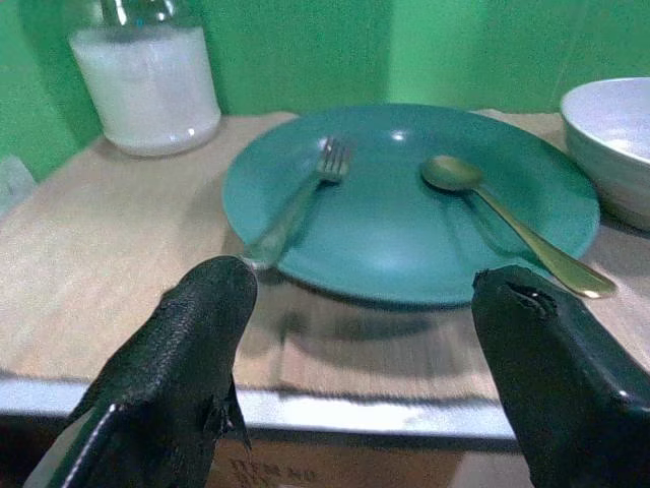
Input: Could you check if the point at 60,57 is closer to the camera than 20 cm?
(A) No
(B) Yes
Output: A
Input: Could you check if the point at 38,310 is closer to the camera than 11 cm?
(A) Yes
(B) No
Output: B
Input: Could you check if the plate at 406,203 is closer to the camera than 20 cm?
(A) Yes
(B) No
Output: B
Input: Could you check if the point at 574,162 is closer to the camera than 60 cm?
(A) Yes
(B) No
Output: A
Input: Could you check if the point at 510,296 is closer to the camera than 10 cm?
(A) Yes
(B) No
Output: A
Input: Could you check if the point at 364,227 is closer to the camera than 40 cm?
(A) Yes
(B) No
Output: A
